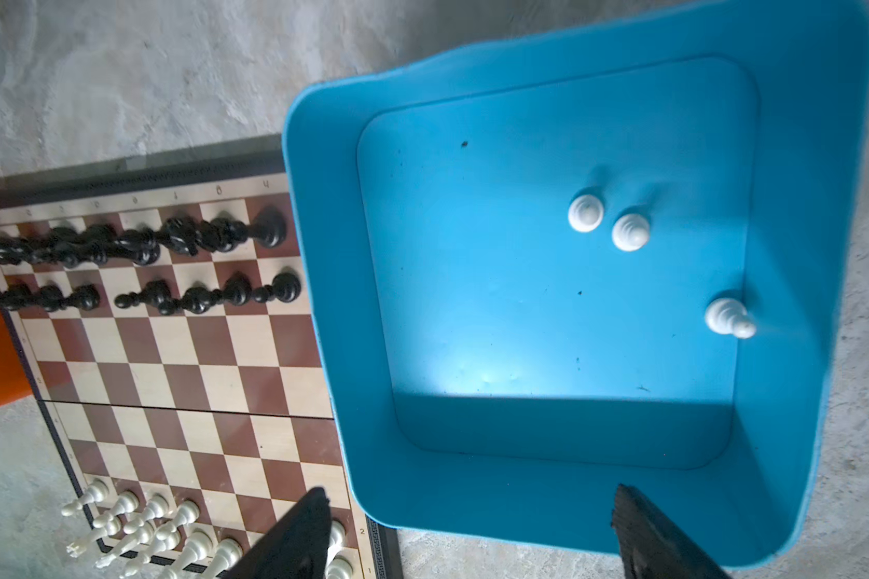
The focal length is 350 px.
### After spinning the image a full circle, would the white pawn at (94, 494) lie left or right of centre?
left

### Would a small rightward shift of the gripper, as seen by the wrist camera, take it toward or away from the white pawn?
away from

